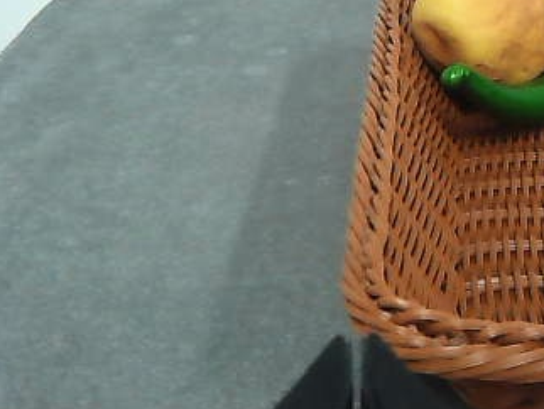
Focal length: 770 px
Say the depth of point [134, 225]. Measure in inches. It's about 14.4 in away.
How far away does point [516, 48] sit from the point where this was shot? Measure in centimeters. Roughly 34.1 cm from the viewpoint.
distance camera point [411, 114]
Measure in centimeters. Roughly 31.5 cm.
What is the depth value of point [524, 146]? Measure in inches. 13.8 in from the camera.
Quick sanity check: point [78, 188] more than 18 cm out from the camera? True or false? True.
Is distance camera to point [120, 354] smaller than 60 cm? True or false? True.
